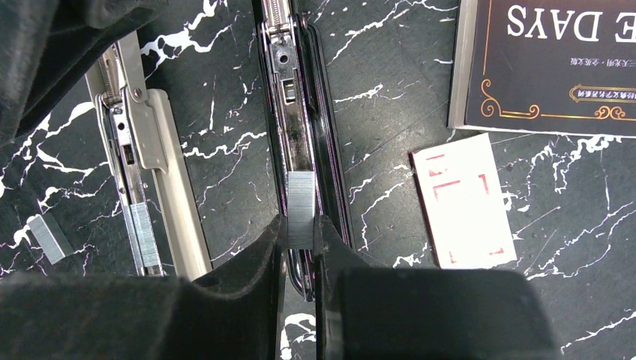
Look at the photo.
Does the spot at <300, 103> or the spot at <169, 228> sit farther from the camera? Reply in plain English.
That would be the spot at <169, 228>.
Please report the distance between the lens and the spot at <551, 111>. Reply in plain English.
The spot at <551, 111> sits about 15.6 cm away.
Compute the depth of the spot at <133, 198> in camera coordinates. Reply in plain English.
About 17.5 cm.
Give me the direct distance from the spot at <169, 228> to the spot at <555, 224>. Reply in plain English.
About 21.4 cm apart.
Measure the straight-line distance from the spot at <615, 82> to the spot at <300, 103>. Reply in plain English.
Best guess: 15.0 cm.
